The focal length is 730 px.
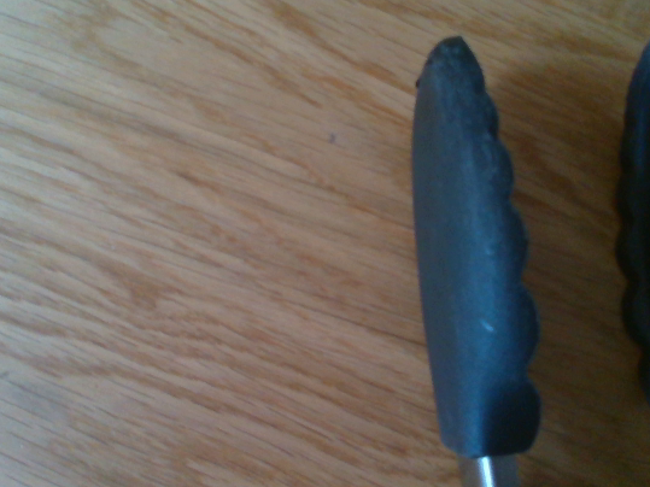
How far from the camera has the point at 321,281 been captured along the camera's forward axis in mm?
158

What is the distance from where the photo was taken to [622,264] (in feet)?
0.532

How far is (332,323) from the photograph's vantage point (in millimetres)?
157

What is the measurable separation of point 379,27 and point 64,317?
3.73 inches

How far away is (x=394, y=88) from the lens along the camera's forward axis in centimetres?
16.6

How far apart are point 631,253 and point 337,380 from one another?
0.068 meters

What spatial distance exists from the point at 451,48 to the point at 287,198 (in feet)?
0.162

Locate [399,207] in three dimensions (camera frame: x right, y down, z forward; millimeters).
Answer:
(17, -8, 162)

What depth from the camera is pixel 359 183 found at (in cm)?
16.2

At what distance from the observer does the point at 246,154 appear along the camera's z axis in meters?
0.161

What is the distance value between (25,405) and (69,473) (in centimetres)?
1.6

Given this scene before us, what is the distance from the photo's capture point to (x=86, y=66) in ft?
0.528

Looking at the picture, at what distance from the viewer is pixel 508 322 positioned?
118mm

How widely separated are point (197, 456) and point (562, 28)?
126mm

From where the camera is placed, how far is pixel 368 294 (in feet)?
0.520

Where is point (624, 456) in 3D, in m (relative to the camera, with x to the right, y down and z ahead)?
(0.063, 0.045, 0.157)

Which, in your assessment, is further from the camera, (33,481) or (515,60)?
(515,60)

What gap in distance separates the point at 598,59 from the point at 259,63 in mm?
78

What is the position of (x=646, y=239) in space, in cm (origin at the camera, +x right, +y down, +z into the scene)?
(6.7, -0.1, 15.5)
